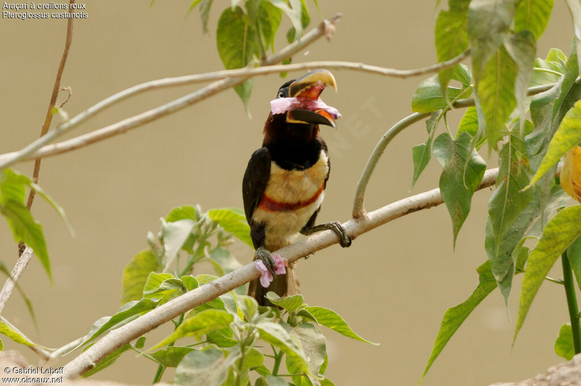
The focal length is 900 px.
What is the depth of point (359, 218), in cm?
102.9
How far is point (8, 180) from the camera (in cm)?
75.7
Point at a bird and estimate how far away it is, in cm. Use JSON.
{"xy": [289, 177], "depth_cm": 122.8}
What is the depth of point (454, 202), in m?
0.91
